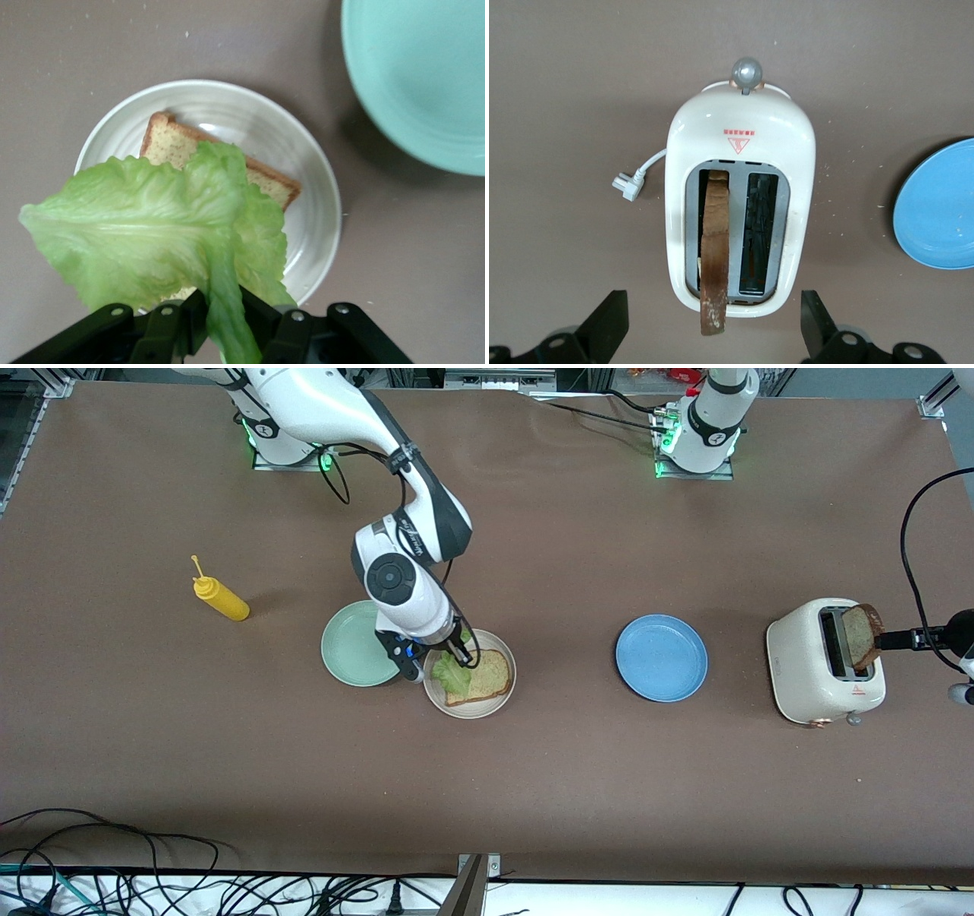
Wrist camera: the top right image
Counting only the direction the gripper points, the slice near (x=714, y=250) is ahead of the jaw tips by 0.03 m.
